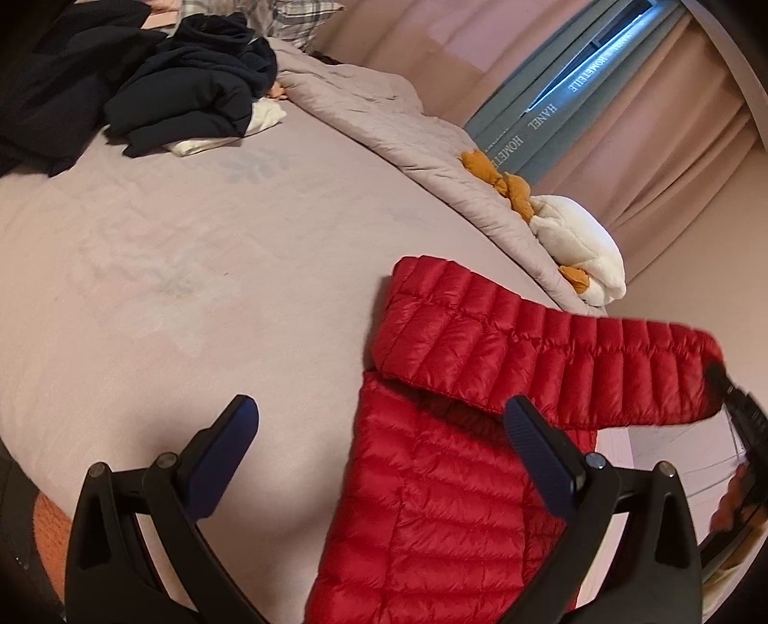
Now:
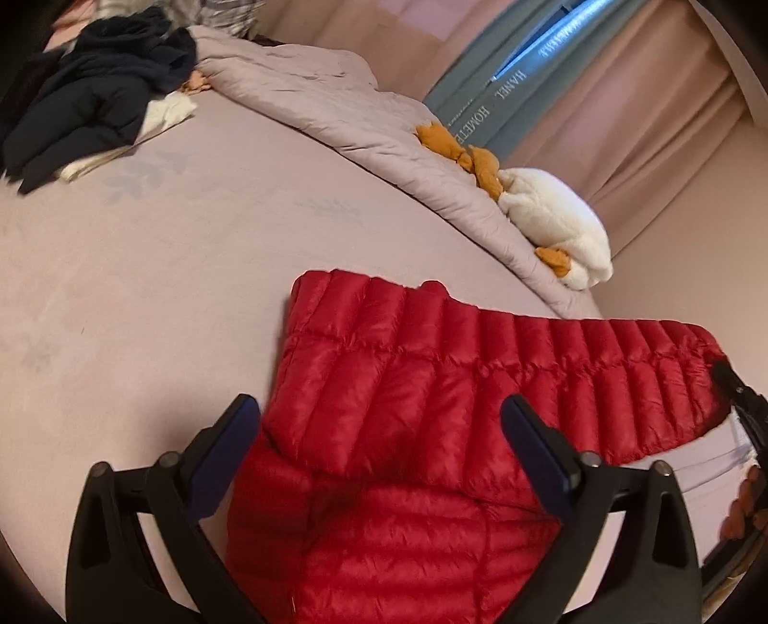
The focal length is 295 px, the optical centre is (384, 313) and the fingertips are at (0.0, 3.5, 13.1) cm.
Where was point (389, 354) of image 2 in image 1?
[453, 311]
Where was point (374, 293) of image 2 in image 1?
[449, 271]
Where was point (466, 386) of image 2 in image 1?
[502, 343]
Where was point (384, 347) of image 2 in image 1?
[451, 306]
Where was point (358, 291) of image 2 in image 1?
[438, 269]
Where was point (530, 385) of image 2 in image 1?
[545, 354]
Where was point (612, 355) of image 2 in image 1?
[614, 343]
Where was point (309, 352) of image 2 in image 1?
[400, 303]
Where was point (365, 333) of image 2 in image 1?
[439, 295]
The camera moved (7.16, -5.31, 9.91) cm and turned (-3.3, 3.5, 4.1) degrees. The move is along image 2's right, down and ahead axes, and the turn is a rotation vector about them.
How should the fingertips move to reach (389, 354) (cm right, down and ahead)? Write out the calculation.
In image 1: (453, 311)
Lens distortion: small
Without the rotation = (453, 311) rotated by (3.3, -3.5, -4.1) degrees = (433, 290)
Parallax in y = 290 - 354 = -64 px
Pixels from centre = 290 - 313 = -23 px
Depth = (focal length × move down - pixels from centre × move ahead) / parallax = (295 × (-5.31) - (-23) × 9.91) / (-64) = (-1566.45 - (-227.93)) / (-64) = -1338.52 / (-64) = 20.9 cm
Right of the camera = (x - centre x) × depth / focal length = (389 - 384) × 20.9 / 295 = 0.4 cm
Down from the camera = (y - centre y) × depth / focal length = (354 - 313) × 20.9 / 295 = 2.9 cm
From the fingertips = (right, down, depth) - fingertips = (0.4, 2.9, 20.9) - (0.0, 3.5, 13.1) = (0.4, -0.6, 7.8) cm
Between the fingers? no
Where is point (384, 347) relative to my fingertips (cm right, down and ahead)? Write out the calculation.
In image 1: (451, 306)
Lens distortion: small
Without the rotation = (451, 306) rotated by (3.3, -3.5, -4.1) degrees = (431, 285)
Parallax in y = 285 - 347 = -62 px
Pixels from centre = 285 - 313 = -28 px
Depth = (focal length × move down - pixels from centre × move ahead) / parallax = (295 × (-5.31) - (-28) × 9.91) / (-62) = (-1566.45 - (-277.48)) / (-62) = -1288.97 / (-62) = 20.8 cm
Right of the camera = (x - centre x) × depth / focal length = (384 - 384) × 20.8 / 295 = 0.0 cm
Down from the camera = (y - centre y) × depth / focal length = (347 - 313) × 20.8 / 295 = 2.4 cm
From the fingertips = (right, down, depth) - fingertips = (0.0, 2.4, 20.8) - (0.0, 3.5, 13.1) = (0.0, -1.1, 7.7) cm
Between the fingers? no
